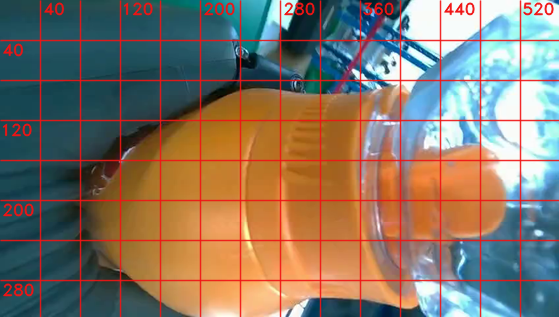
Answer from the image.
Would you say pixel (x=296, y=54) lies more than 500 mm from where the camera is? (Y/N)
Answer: Y
